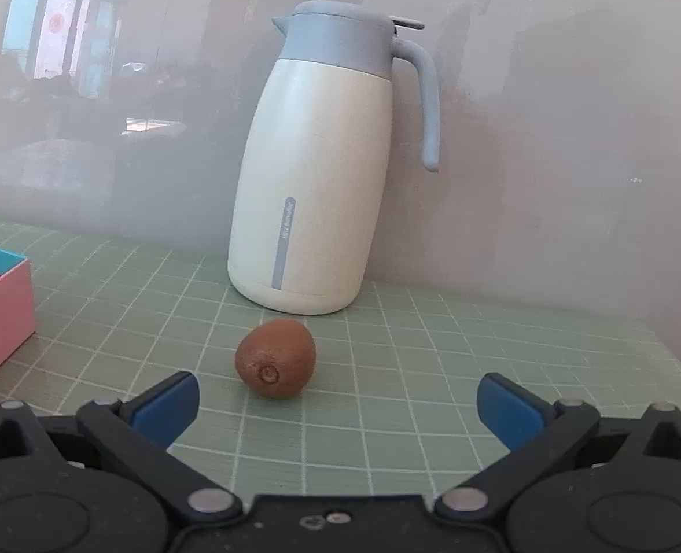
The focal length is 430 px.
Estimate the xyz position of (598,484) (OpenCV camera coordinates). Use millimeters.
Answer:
(41, 33, 54)

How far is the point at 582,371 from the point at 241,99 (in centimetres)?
43.8

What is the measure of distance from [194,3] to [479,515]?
1.587ft

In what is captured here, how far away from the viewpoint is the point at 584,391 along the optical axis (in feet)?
1.09

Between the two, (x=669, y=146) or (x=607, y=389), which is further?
(x=669, y=146)

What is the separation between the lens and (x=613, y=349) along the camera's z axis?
16.77 inches

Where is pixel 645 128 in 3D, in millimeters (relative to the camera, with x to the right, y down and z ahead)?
(398, -193, 435)

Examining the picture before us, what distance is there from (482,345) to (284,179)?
0.23m

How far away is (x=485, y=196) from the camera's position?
18.14 inches

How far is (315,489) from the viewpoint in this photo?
0.20 metres

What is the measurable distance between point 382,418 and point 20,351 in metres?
0.25

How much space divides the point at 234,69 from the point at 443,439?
39.1 cm

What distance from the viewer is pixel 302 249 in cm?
33.8

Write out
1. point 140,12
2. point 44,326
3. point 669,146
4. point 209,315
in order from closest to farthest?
1. point 44,326
2. point 209,315
3. point 140,12
4. point 669,146

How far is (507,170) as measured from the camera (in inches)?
17.75

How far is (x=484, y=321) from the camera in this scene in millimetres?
423

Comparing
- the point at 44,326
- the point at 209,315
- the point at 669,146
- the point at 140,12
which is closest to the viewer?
the point at 44,326

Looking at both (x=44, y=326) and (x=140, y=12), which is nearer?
(x=44, y=326)

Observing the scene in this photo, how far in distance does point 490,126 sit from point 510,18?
0.13m

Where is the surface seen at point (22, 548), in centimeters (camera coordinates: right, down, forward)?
(-4.2, 3.6, 3.6)

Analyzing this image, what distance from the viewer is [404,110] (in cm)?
41.8

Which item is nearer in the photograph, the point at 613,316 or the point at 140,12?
the point at 140,12

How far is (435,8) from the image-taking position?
0.38 metres
